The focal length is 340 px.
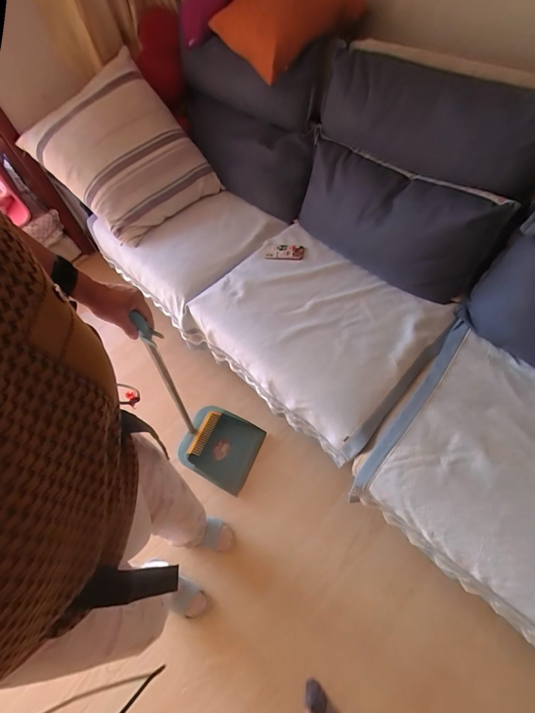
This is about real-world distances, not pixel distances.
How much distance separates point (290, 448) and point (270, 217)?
94.4cm

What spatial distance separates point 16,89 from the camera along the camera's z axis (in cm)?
138.1

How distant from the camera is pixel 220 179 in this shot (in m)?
1.496

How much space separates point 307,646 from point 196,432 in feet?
2.398

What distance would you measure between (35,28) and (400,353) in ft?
6.068

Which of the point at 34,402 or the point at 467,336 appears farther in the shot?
the point at 467,336

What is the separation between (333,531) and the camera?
1166 millimetres

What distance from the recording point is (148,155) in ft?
4.564

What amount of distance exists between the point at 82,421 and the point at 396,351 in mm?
959

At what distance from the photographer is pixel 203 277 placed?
1.369 m

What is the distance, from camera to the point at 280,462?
1302 mm

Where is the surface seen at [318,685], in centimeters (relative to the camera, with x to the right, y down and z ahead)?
(14.3, 92.9, 95.1)

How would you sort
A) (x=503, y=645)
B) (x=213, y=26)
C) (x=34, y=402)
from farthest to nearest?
(x=213, y=26) → (x=503, y=645) → (x=34, y=402)

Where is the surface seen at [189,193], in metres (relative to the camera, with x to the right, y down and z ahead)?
(-0.334, -0.695, 1.439)

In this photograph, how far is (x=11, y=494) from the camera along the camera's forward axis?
0.624 ft

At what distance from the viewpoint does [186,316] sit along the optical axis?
1286 mm

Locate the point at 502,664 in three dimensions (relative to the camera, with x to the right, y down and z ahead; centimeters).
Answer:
(63.5, 83.5, 91.3)

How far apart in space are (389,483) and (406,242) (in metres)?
0.731

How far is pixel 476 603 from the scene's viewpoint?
998 millimetres

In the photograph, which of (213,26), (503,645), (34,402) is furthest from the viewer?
(213,26)

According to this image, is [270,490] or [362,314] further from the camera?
[270,490]

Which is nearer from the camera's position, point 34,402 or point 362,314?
point 34,402

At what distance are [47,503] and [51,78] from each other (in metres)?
1.849
